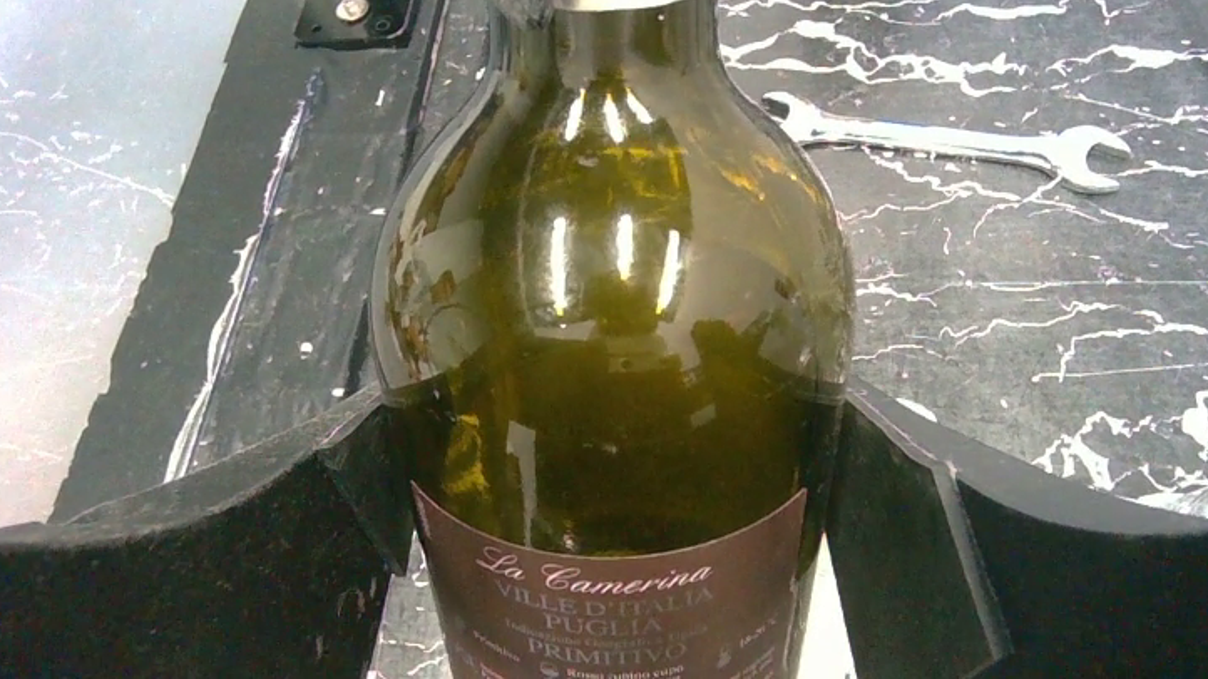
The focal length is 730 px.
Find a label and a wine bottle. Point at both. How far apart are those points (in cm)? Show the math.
Label: at (681, 612), depth ≈ 10.2 cm
Wine bottle: at (613, 276), depth ≈ 8.7 cm
Offset across the image ≈ 4.8 cm
Depth offset = 10.2 - 8.7 = 1.5 cm
Distance = √(offset across the image² + depth offset²) = √(4.8² + 1.5²) = 5.0 cm
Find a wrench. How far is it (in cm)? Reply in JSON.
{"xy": [1051, 153], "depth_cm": 33.3}
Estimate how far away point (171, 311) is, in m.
0.35
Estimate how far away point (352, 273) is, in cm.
35.5
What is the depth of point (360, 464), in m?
0.11
